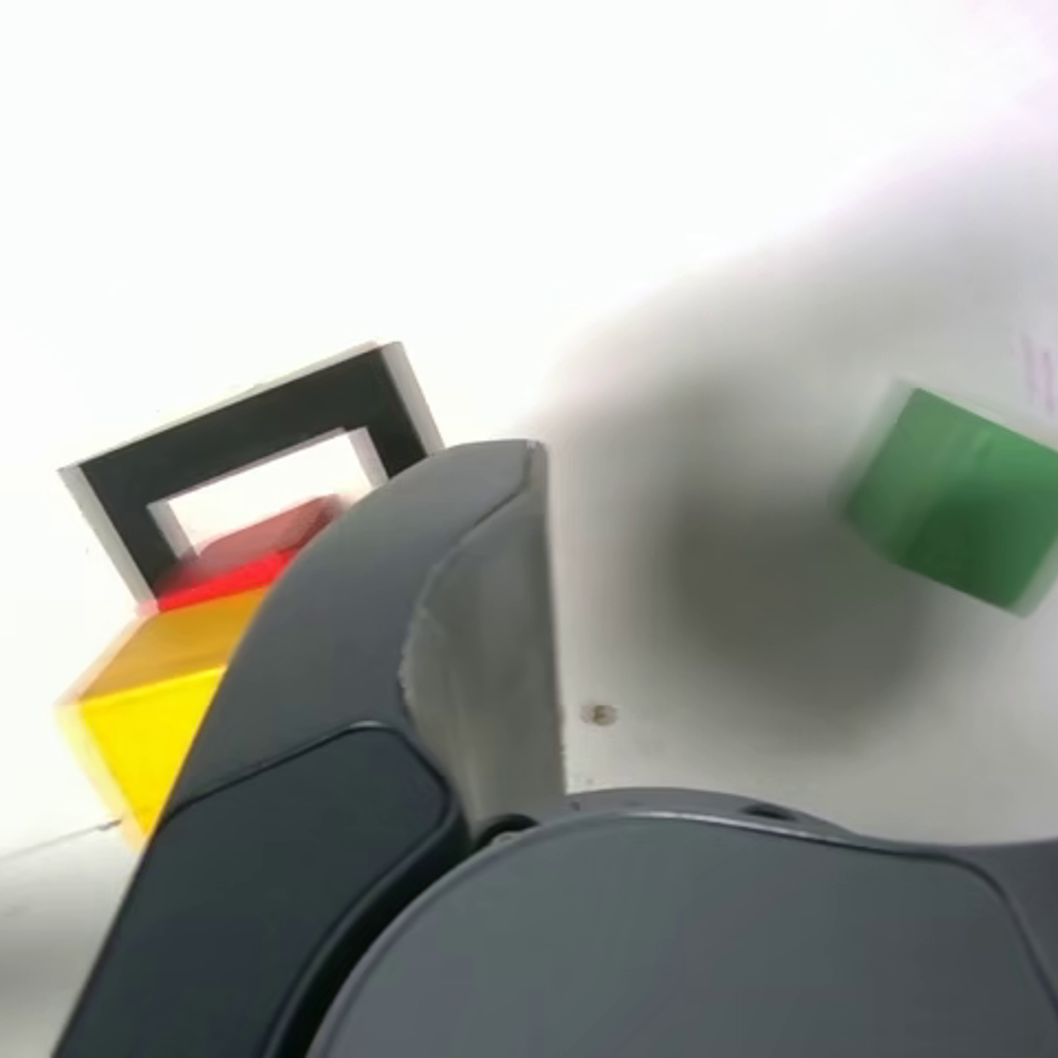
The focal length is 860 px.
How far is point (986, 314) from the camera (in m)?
0.228
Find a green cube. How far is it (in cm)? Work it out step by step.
Pixel: (964, 501)
Edges: (939, 580), (1010, 431)
Span in the image = √((1010 - 939)² + (580 - 431)²) = 165 px
True span ≈ 3.9 cm
Distance from the camera = focal length × true span / span in the image = 860 × 3.9 / 165 = 20.3 cm
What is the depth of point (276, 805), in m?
0.069
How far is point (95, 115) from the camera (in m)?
0.206
